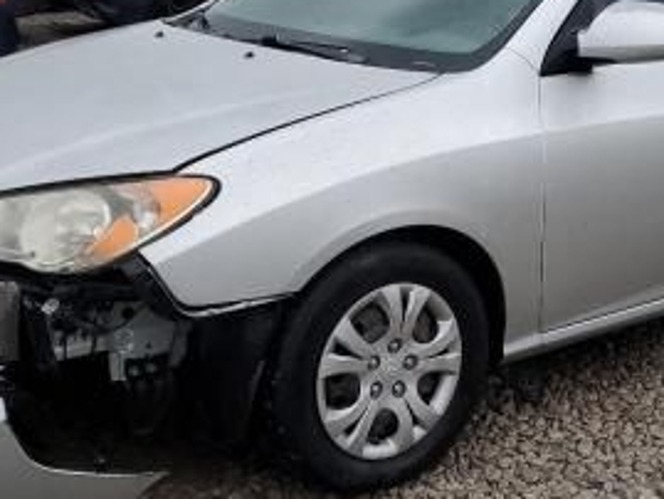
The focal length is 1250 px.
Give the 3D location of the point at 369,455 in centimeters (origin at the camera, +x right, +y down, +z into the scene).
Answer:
(10, 52, 318)

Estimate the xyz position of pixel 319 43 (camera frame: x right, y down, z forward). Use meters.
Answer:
(-0.03, -0.59, 3.58)

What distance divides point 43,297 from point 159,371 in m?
0.30

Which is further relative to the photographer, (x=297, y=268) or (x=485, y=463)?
(x=485, y=463)

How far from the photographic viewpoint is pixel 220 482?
3.32m

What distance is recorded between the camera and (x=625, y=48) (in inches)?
125

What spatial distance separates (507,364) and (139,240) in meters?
1.43

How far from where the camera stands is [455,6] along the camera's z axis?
3.51m

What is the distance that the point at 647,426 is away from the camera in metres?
3.64

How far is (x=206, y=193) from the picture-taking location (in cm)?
280

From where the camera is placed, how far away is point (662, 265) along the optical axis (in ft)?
11.8

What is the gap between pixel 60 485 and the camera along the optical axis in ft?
8.93

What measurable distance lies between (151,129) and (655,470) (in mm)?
1647

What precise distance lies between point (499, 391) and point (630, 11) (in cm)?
128

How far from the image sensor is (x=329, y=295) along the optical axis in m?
2.94

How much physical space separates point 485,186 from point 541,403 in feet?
3.10

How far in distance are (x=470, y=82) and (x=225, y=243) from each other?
0.83 metres

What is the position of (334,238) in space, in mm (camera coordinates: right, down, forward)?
(7, -26, 2892)

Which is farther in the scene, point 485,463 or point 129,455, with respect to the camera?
point 485,463

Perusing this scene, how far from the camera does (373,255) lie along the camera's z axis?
9.82ft
